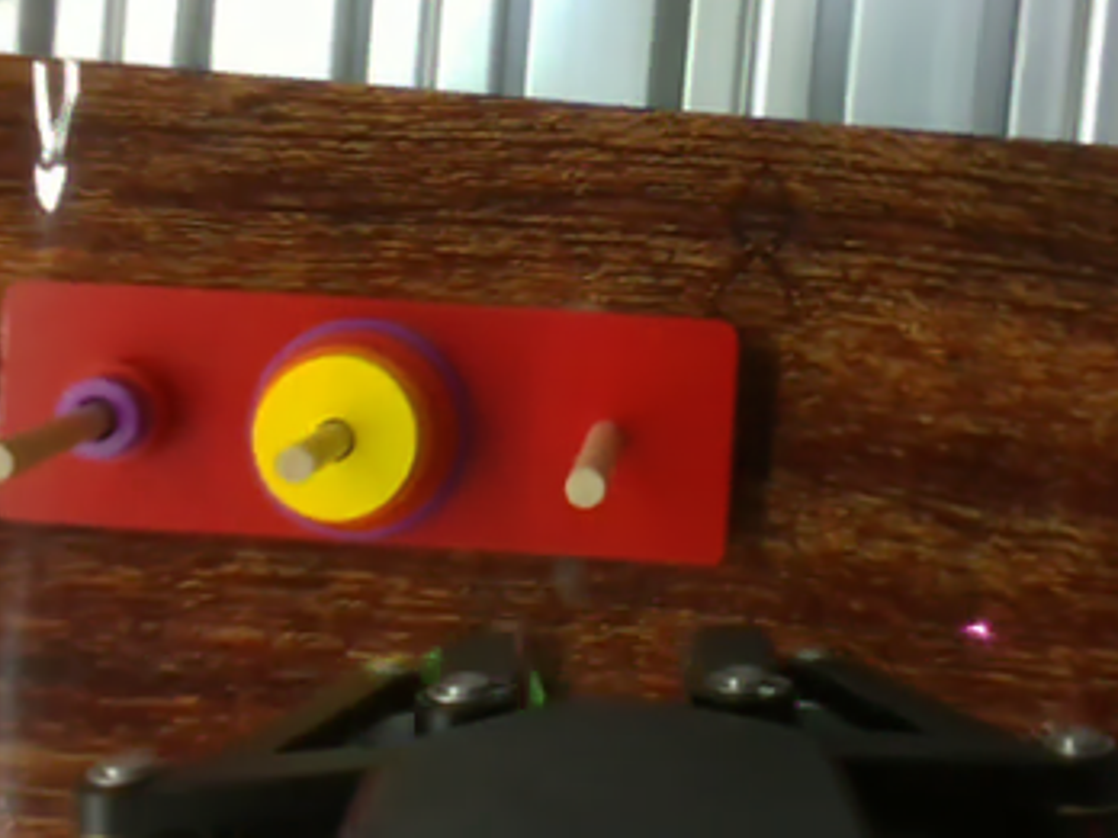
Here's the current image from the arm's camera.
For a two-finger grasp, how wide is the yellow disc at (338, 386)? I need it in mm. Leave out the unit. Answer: 37
